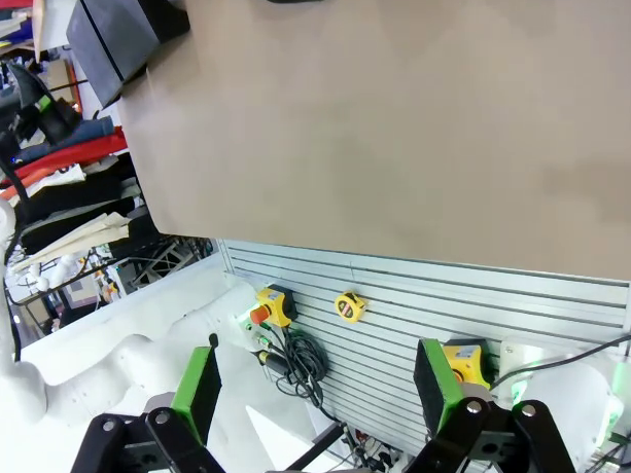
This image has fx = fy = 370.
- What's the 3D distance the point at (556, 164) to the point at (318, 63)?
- roughly 26.6 centimeters
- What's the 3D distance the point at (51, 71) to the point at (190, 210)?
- roughly 632.9 centimeters
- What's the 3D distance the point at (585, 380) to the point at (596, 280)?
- roughly 13.9 centimeters
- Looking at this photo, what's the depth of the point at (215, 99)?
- roughly 55.0 centimeters
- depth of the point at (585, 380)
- roughly 37.8 centimeters
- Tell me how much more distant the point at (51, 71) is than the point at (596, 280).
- roughly 434.3 centimeters
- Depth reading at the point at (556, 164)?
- roughly 25.3 centimeters
